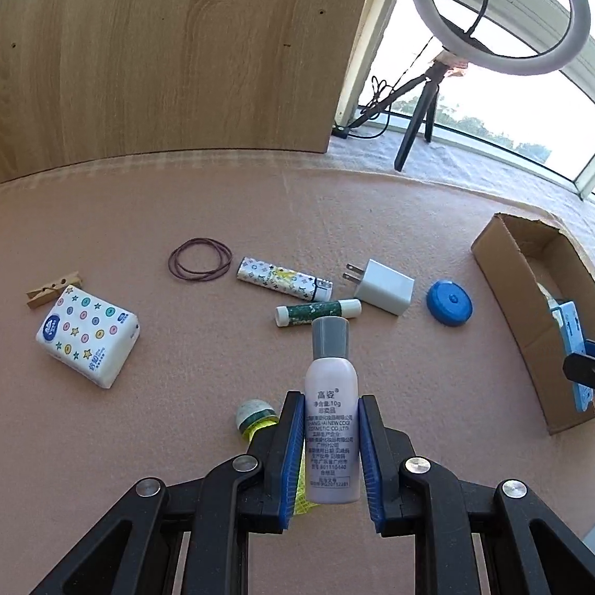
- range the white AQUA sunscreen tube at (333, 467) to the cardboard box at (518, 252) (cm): 31
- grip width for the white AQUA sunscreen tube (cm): 2
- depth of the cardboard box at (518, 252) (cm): 30
